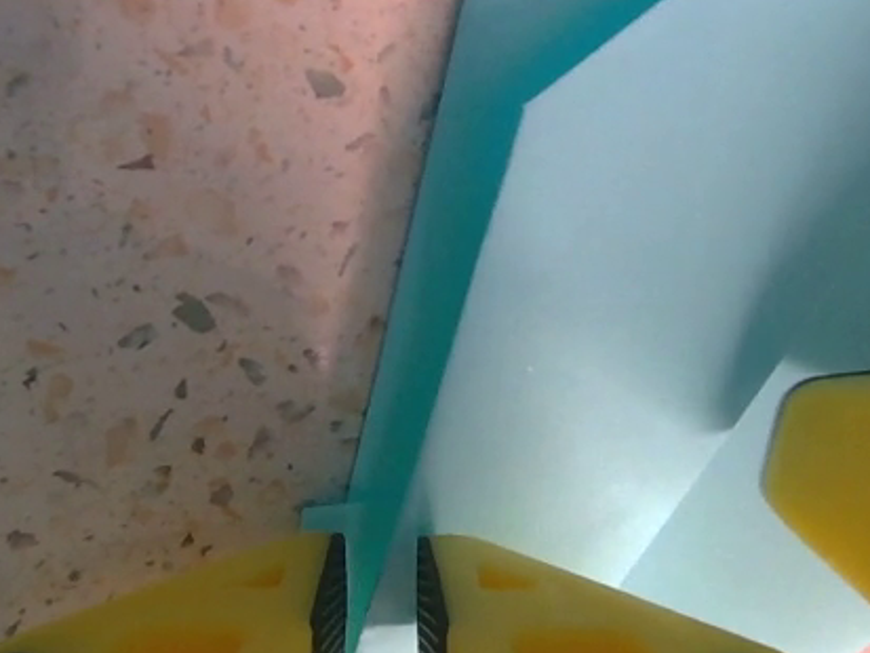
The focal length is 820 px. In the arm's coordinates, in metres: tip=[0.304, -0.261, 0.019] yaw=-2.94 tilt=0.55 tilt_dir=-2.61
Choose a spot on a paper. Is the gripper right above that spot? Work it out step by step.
Paper: pixel (710, 186)
Spot straight below the gripper: (367, 555)
Gap right in the image ≈ 0.047 m
Gap up in the image ≈ 0.040 m
Image right, in the arm's axes = (cos(yaw), sin(yaw)) = (cos(-2.94), sin(-2.94)) = (-0.980, -0.200)
Image up, in the arm's axes = (-sin(yaw), cos(yaw)) = (0.200, -0.980)
Move = gap right × image right + gap up × image up = 0.047 × (-0.980, -0.200) + 0.040 × (0.200, -0.980) = (-0.038, -0.049) m
New position = tip + move = (0.304, -0.261) + (-0.038, -0.049) = (0.266, -0.310) m
Distance to move = √((-0.038)² + (-0.049)²) = 0.062 m
Lined up (within 0.02 m)? 0.062 ≥ 0.02, so no
